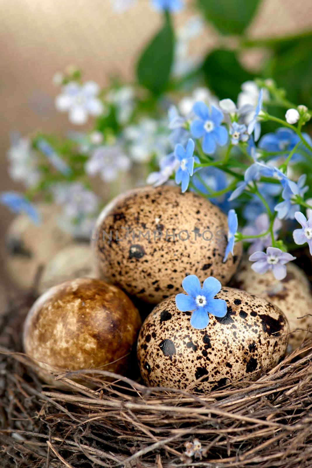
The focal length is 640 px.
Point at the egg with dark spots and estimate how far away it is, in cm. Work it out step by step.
Pixel: (211, 343)
Edge pixels: (137, 357), (288, 329)
Apparent size = √((288 - 137)² + (357 - 329)²) = 154 px
Physical size ≈ 3.2 cm
Distance = focal length · physical size / apparent size = 640 · 3.2 / 154 = 13.3 cm
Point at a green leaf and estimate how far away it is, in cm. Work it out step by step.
Pixel: (157, 59)
Edge pixels: (149, 89), (168, 13)
Apparent size = √((168 - 149)² + (89 - 13)²) = 78 px
Physical size ≈ 2.7 cm
Distance = focal length · physical size / apparent size = 640 · 2.7 / 78 = 22.2 cm
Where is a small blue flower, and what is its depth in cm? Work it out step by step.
Pixel: (201, 300)
Edge pixels: (190, 275), (209, 322)
Apparent size = √((209 - 190)² + (322 - 275)²) = 51 px
Physical size ≈ 1.0 cm
Distance = focal length · physical size / apparent size = 640 · 1.0 / 51 = 12.5 cm
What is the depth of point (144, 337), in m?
0.14
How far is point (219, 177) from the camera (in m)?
0.16
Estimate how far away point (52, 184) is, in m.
0.22
